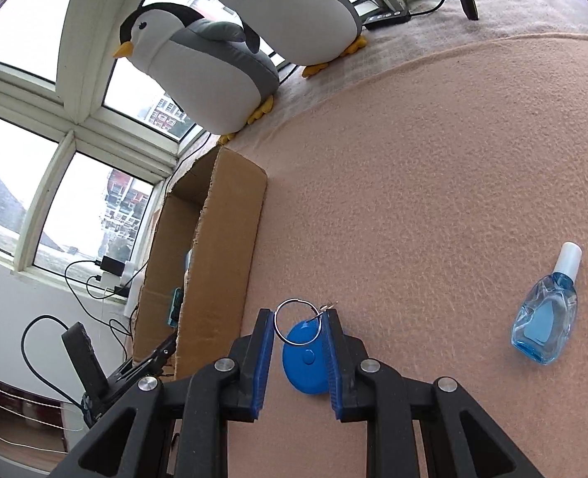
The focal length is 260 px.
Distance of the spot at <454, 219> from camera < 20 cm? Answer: yes
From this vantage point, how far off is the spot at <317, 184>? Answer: 21.6 cm
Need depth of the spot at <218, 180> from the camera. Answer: 21.9 cm
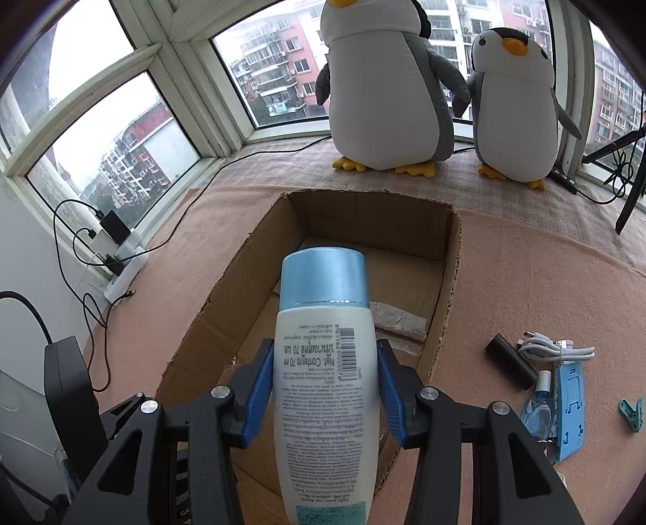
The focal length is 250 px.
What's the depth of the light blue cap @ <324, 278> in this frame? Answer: 10.9 cm
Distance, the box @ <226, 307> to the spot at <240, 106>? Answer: 52.6 cm
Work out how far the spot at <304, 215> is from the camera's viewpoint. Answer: 25.7 cm
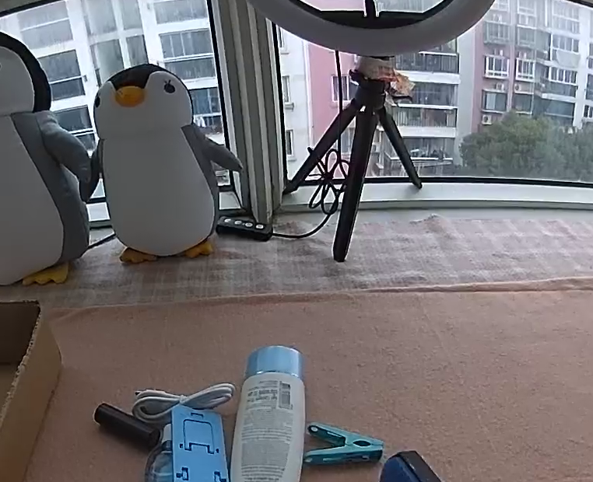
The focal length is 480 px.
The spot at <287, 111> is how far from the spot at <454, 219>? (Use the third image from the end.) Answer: 26.4 cm
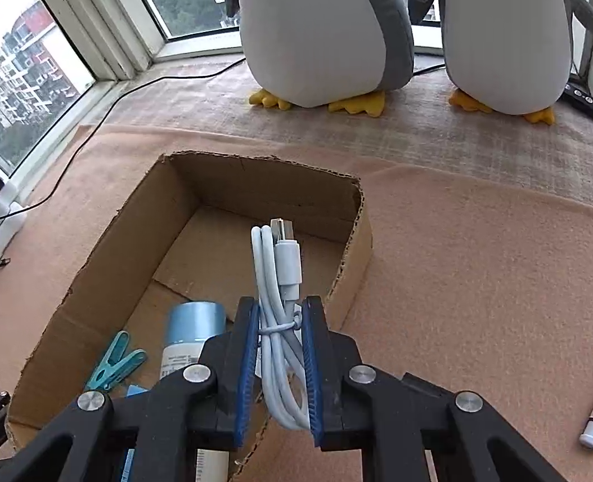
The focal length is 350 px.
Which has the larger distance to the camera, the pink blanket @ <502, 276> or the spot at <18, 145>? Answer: the spot at <18, 145>
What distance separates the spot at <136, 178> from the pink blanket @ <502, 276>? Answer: 36.4 cm
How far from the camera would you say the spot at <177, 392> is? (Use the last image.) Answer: 7.0 cm
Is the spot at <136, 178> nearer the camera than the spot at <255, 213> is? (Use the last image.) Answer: no
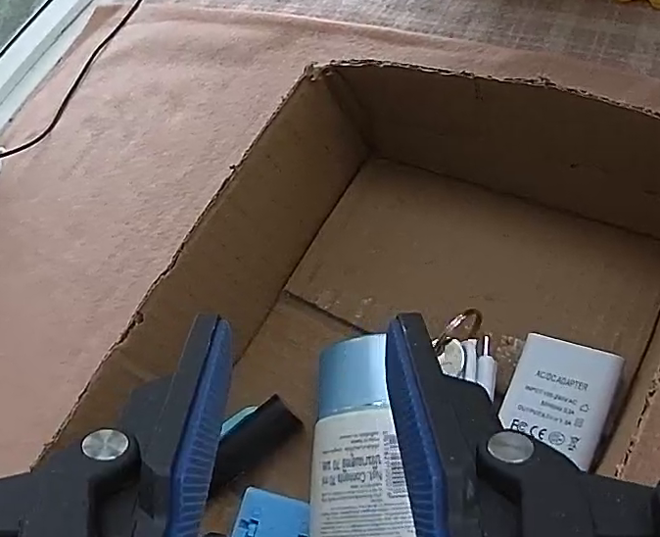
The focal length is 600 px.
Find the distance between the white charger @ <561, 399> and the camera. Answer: 17.9 cm
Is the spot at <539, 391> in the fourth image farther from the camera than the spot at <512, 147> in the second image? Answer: no
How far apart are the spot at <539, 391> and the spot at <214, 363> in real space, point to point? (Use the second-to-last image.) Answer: 18.5 cm
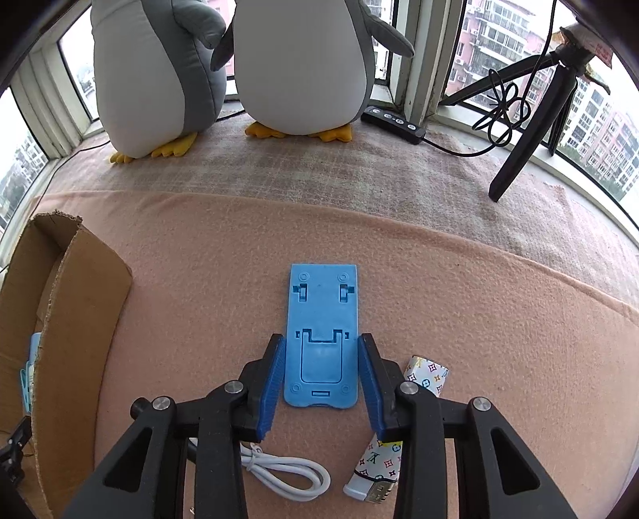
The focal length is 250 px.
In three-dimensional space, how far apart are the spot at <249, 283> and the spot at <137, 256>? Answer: 10.3 cm
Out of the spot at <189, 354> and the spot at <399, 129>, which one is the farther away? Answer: the spot at <399, 129>
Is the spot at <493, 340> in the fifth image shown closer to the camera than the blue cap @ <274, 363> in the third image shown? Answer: yes
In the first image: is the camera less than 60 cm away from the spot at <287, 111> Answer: yes
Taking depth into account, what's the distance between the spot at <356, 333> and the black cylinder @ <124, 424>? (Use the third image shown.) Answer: 21.4 cm
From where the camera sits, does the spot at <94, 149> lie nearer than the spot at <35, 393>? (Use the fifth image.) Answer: no
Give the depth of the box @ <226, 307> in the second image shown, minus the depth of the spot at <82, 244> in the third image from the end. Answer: -12.2 cm
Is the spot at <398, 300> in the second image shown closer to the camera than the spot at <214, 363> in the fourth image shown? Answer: no
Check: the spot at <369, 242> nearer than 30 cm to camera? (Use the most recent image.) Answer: yes
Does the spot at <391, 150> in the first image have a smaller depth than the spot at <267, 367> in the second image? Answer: no
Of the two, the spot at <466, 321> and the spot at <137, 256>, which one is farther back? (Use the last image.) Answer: the spot at <137, 256>
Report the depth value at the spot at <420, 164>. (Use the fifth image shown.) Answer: 27.1 cm
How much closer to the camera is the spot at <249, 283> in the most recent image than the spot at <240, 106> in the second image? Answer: 32.5 cm
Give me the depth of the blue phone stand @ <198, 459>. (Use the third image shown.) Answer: 27.8 cm
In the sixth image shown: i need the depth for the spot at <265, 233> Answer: 15.8 cm
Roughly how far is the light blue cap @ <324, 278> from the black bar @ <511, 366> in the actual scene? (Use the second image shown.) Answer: 15.6 cm
